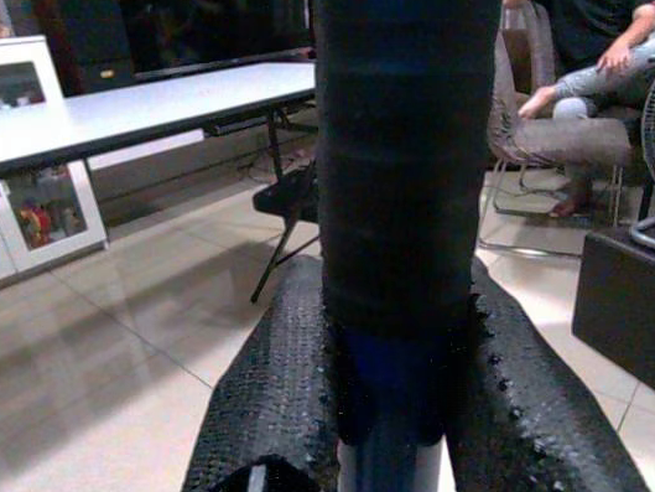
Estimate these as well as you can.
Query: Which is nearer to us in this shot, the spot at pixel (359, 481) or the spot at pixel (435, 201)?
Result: Of the spot at pixel (359, 481) and the spot at pixel (435, 201), the shallower in depth is the spot at pixel (435, 201).
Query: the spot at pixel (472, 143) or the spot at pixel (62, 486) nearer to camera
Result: Of the spot at pixel (62, 486) and the spot at pixel (472, 143), the one nearer the lens is the spot at pixel (472, 143).
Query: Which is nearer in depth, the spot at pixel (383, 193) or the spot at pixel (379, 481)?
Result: Of the spot at pixel (383, 193) and the spot at pixel (379, 481), nearest the camera position is the spot at pixel (383, 193).
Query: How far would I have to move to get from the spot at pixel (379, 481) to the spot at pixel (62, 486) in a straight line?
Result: The spot at pixel (379, 481) and the spot at pixel (62, 486) are 1180 mm apart.
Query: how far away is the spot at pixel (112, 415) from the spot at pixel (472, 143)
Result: The spot at pixel (472, 143) and the spot at pixel (112, 415) are 1315 mm apart.
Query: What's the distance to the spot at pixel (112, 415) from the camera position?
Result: The picture puts the spot at pixel (112, 415) at a depth of 1198 mm.
